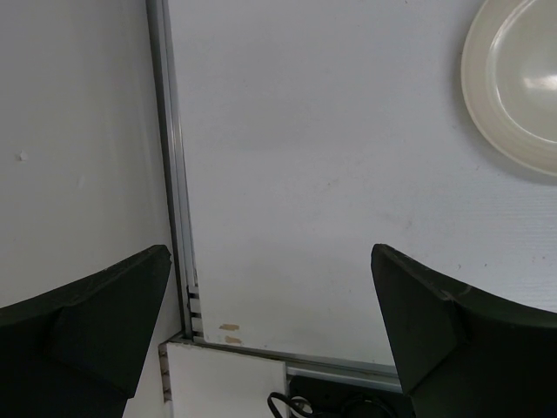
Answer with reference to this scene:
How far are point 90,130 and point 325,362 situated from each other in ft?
1.34

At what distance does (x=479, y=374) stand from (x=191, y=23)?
48.4 centimetres

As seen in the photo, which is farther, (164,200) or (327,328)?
(164,200)

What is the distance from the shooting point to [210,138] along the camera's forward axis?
1.452 ft

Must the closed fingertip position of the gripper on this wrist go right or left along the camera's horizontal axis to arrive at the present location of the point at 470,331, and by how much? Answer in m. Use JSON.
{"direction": "right", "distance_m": 0.046}

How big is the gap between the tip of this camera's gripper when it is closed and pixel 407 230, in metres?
0.25

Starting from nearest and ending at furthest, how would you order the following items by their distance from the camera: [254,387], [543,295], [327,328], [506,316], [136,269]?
[506,316] < [136,269] < [543,295] < [327,328] < [254,387]

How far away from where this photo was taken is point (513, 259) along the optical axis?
323mm

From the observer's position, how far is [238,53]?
1.353ft

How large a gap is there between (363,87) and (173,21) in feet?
0.89

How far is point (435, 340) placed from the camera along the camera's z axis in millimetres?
88

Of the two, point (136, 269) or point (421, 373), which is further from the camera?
point (136, 269)

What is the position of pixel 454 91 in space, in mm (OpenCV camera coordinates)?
(168, -118, 326)

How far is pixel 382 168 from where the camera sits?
14.22 inches

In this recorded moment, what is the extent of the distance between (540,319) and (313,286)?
13.83 inches

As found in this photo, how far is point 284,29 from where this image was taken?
38.6cm

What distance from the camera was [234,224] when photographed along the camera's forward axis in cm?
44.3

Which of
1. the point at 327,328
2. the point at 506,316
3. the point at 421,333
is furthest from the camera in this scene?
the point at 327,328

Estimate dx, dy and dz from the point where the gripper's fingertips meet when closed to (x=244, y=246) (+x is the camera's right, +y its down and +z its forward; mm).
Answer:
(-42, 26, 292)

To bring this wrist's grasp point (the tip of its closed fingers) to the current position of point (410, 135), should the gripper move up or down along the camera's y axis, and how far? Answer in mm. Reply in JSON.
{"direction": "up", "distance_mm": 96}

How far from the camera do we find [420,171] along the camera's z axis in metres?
0.35

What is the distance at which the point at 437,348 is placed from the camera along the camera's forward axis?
8.7 centimetres

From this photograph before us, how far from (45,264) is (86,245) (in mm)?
52

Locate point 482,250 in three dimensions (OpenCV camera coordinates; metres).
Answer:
(0.198, 0.036, 0.332)

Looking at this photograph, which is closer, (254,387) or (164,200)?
(254,387)

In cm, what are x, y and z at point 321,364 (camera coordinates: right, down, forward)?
(5.0, 18.5, 41.8)

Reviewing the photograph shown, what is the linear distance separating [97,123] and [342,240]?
1.118 feet
